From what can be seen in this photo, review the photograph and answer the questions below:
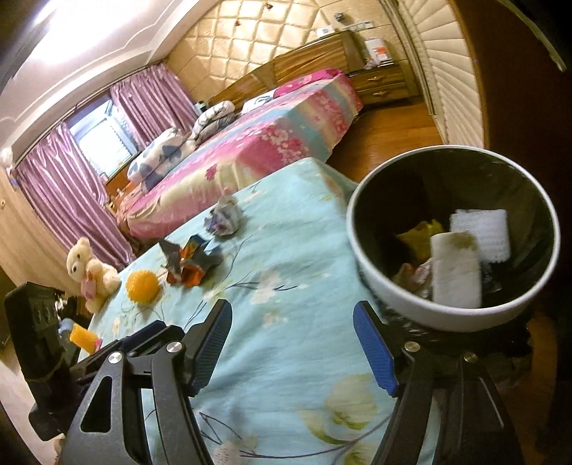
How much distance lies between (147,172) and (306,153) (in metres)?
1.373

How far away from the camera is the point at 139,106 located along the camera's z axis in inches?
76.08

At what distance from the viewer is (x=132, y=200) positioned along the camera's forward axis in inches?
72.75

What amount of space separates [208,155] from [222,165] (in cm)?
27.9

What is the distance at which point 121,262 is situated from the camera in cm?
202.5

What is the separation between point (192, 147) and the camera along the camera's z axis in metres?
1.593

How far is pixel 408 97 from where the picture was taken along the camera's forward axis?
4.948 feet

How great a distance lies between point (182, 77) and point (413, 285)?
3750 millimetres

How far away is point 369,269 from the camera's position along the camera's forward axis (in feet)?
0.466

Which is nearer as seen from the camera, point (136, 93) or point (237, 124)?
point (237, 124)

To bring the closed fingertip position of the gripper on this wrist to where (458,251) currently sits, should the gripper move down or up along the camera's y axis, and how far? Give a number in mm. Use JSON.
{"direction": "up", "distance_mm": 34}

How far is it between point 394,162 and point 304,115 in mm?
965

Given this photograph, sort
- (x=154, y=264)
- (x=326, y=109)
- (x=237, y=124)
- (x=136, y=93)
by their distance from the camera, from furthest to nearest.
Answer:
(x=136, y=93), (x=237, y=124), (x=326, y=109), (x=154, y=264)

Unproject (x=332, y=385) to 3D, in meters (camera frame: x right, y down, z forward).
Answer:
(0.027, 0.092, 0.128)

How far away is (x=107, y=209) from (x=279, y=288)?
2.730 meters

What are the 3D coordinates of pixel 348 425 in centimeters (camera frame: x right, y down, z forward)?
(3.5, 11.2, 10.4)

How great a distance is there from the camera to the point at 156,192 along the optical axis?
3.869 ft

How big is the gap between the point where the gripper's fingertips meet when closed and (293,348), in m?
0.052

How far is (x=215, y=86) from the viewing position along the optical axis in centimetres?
233.8

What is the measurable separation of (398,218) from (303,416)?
22.0 cm

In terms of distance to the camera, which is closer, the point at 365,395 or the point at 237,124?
the point at 365,395

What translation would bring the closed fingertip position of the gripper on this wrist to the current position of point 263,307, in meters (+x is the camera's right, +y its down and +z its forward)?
(-0.028, 0.019, 0.074)

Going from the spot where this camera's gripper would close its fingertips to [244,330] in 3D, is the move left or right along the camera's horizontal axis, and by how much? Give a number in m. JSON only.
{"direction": "left", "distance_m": 0.046}

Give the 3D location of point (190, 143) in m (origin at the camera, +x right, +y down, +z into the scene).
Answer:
(-0.865, -0.881, 1.592)

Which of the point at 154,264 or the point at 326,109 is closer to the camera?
the point at 154,264

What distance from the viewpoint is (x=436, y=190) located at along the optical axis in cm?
21.8

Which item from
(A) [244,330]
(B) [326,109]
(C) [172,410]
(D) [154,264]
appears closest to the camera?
(C) [172,410]
